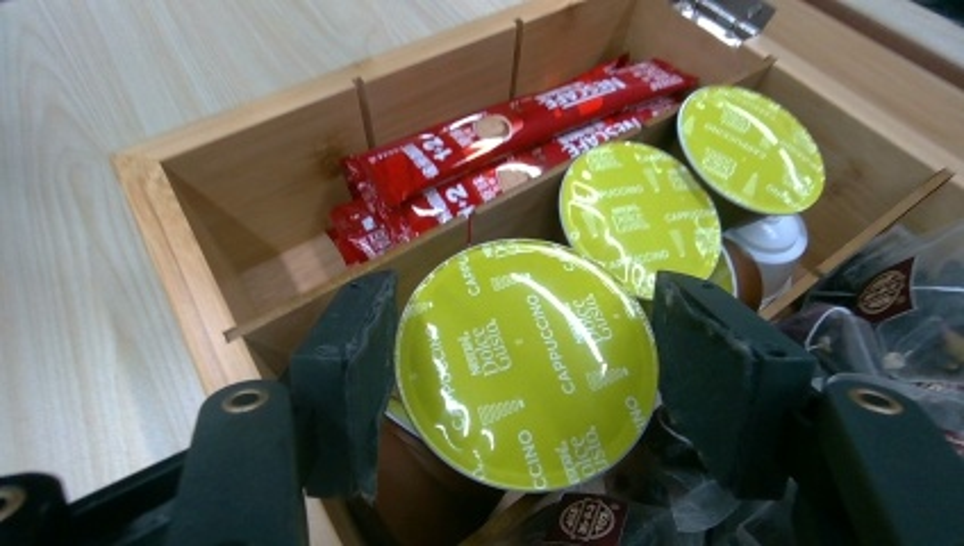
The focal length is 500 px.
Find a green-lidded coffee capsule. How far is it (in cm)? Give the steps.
Pixel: (524, 335)
Opposite edges: (396, 365), (655, 365)
Apparent size = 655 − 396 = 259 px
Physical size ≈ 4.4 cm
Distance from the camera = focal length × physical size ÷ apparent size = 500 × 4.4 ÷ 259 = 8.5 cm
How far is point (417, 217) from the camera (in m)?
0.17
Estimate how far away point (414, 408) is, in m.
0.08
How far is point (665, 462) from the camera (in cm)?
14.6
